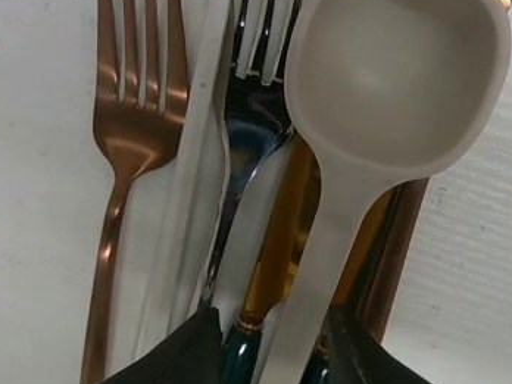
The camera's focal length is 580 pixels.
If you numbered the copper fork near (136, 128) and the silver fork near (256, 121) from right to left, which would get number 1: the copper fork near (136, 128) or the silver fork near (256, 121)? the silver fork
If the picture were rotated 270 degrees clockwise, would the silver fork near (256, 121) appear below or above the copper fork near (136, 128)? above
